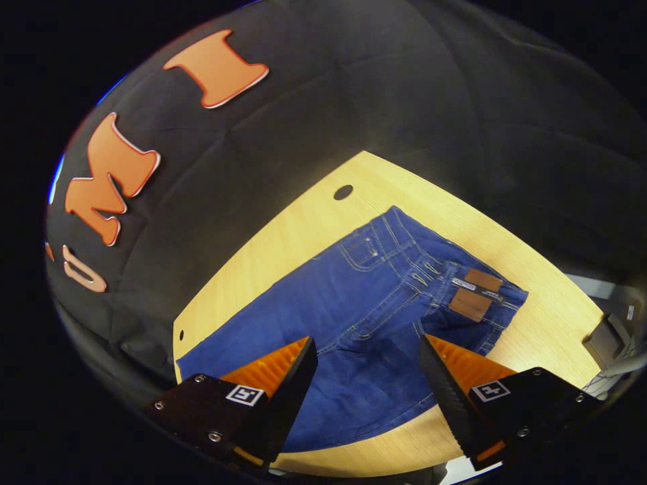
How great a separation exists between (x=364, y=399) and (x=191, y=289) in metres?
0.722

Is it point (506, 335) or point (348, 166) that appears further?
point (348, 166)

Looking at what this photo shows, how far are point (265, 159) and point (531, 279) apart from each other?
0.577 meters

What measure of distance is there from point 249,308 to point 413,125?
0.671 metres

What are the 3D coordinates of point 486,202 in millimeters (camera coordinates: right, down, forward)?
(571, -171, 593)

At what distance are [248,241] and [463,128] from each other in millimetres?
745

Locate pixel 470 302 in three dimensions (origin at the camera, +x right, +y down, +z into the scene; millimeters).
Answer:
(145, 70, 173)

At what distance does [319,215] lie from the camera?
1.649ft

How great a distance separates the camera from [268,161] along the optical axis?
0.492m

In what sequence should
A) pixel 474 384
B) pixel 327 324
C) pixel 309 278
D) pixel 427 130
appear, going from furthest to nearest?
pixel 427 130 > pixel 309 278 > pixel 327 324 > pixel 474 384

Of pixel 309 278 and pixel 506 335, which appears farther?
pixel 309 278

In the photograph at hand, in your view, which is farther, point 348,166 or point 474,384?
point 348,166

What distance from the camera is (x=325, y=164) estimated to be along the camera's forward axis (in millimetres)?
562

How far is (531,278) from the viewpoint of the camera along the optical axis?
15.8 centimetres

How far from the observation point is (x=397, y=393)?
0.170 meters

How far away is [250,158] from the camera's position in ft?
1.534

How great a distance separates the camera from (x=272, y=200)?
0.588m

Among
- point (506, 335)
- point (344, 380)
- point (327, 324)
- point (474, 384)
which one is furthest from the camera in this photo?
point (327, 324)

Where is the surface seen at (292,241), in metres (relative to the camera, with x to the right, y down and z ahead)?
(-0.074, -0.003, 0.501)

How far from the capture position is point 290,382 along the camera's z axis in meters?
0.087

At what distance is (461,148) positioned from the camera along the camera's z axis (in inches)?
18.85

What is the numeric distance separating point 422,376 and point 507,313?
4.54 inches

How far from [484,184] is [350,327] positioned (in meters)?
0.663
